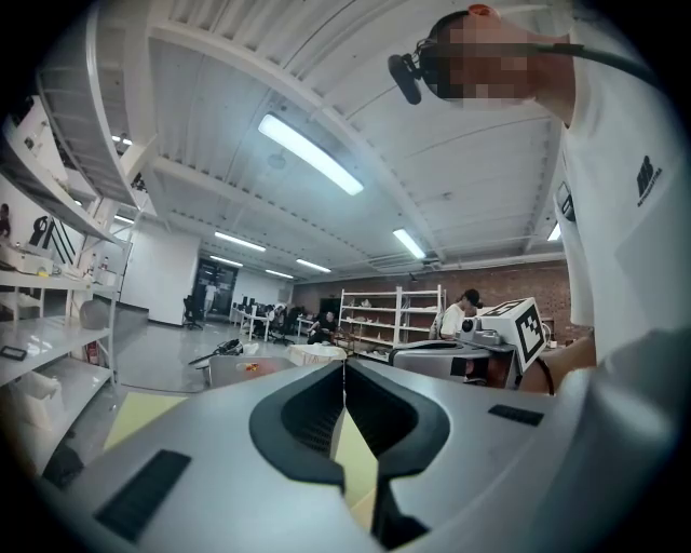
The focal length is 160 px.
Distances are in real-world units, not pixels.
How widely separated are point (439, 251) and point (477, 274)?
1.191m

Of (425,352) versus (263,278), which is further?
(263,278)

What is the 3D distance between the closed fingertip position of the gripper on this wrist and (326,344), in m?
4.067

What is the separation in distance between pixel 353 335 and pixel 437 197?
4.161 metres

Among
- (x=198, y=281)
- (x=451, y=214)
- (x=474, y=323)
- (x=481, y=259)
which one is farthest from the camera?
(x=198, y=281)

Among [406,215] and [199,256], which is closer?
[406,215]

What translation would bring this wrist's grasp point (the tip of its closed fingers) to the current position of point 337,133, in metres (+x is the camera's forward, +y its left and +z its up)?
(1.107, 0.062, 1.426)

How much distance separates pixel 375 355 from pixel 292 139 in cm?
463.9

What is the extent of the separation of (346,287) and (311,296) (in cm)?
132.9

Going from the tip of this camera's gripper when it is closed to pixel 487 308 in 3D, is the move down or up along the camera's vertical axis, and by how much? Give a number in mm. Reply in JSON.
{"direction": "down", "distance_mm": 512}

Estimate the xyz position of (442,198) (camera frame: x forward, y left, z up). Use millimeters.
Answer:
(2068, -1476, 1229)

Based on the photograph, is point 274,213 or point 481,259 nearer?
point 274,213

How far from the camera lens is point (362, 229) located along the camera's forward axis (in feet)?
11.007

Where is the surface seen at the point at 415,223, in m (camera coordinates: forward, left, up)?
(2.560, -1.223, 0.977)

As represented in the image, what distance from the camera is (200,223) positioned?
3374 millimetres

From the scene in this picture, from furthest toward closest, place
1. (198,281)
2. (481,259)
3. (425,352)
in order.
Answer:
1. (198,281)
2. (481,259)
3. (425,352)

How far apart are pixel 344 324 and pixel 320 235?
9.922 feet

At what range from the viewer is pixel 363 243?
157.11 inches

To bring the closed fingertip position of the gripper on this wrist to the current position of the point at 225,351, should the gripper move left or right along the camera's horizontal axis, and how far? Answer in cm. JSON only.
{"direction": "left", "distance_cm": 171.2}

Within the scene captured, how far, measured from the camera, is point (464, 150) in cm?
125.5

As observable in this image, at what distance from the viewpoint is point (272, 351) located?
151.99 inches

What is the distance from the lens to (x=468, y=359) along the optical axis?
133mm

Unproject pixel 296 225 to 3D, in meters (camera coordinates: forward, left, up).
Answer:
(3.229, 0.974, 1.150)

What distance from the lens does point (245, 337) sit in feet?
14.552

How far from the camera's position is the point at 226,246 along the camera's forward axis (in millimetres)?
4952

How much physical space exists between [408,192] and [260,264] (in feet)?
17.085

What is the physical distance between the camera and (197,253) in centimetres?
422.2
